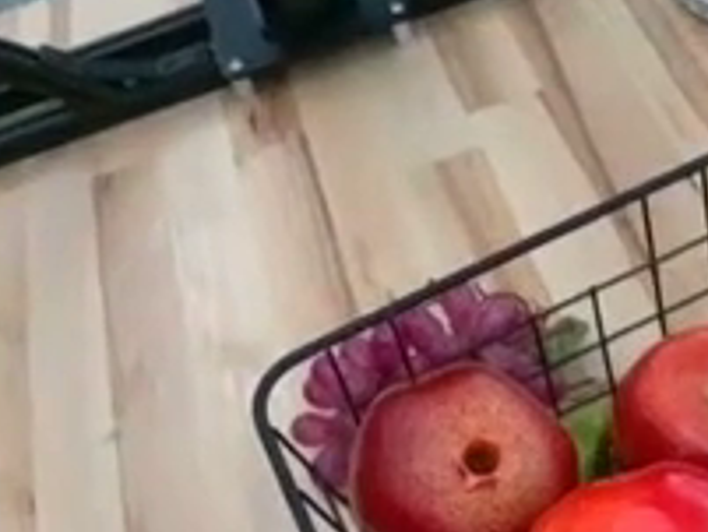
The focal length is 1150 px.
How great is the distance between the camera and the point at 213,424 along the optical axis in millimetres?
576

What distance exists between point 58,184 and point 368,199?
21.6 centimetres

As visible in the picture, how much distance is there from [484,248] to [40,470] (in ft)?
0.853

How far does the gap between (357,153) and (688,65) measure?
195 millimetres

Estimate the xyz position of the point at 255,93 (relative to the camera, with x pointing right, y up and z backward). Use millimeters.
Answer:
(-66, 112, -746)

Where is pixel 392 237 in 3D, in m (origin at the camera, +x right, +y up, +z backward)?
(0.020, 0.015, -0.629)

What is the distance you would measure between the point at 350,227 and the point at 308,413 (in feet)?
0.480

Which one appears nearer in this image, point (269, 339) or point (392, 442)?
point (392, 442)

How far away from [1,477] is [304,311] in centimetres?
18.2

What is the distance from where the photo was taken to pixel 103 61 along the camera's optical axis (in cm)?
77.0

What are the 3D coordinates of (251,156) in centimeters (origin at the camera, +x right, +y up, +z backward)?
(-6.4, 6.7, -70.4)

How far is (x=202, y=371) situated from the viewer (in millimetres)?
601

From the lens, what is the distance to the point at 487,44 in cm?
72.1

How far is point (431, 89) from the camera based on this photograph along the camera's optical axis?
706 mm

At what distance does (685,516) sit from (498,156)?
34.9 centimetres

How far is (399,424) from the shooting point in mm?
393

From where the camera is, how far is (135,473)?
0.568m

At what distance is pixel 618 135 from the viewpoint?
2.103 ft

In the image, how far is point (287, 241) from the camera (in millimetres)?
648
